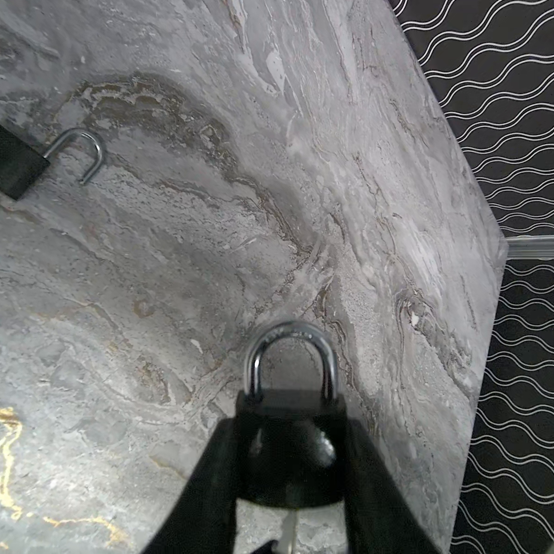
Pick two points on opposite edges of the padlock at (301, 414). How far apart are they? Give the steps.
Actual size ≈ 3.0 cm
Opposite edges: (236, 412), (346, 417)
Apparent size = √((346 − 236)² + (417 − 412)²) = 110 px
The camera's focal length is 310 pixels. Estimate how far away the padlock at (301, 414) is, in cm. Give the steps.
Depth = focal length × actual size / apparent size = 310 × 3.0 / 110 = 8.5 cm
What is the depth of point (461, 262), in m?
0.559
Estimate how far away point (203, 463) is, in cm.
7.3
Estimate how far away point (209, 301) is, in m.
0.256
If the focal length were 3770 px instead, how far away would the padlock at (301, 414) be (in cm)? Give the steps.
Depth = focal length × actual size / apparent size = 3770 × 3.0 / 110 = 102.8 cm
